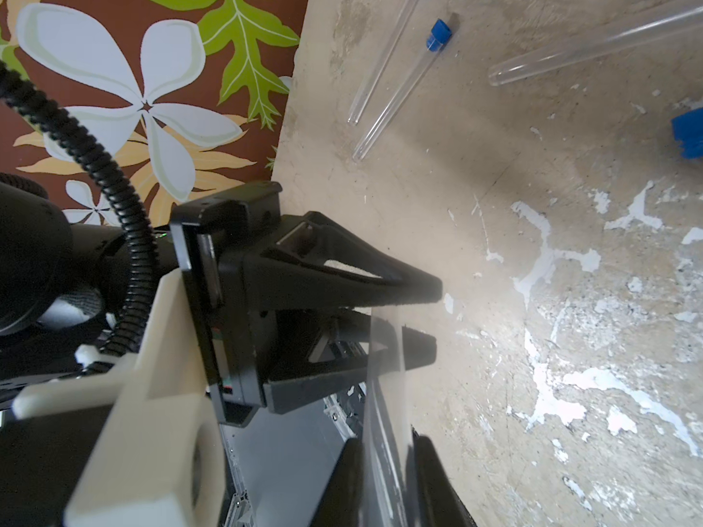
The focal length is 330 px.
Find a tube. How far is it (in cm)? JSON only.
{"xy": [440, 35], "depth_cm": 28.4}
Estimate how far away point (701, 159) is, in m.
0.168
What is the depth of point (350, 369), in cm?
14.6
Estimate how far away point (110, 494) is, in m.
0.061
